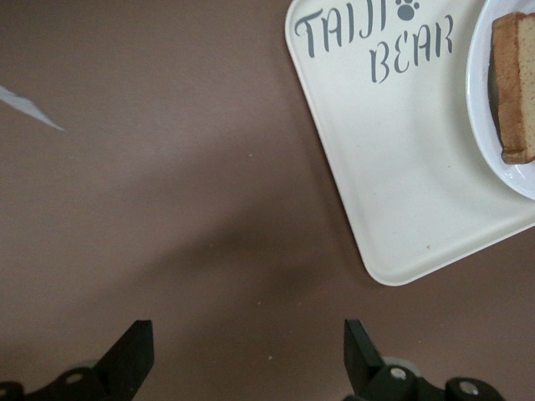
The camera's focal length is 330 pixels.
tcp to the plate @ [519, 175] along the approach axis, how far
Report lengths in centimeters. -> about 12.4cm
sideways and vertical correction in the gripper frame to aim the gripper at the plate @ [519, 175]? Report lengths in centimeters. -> right 22.9cm, up 7.6cm
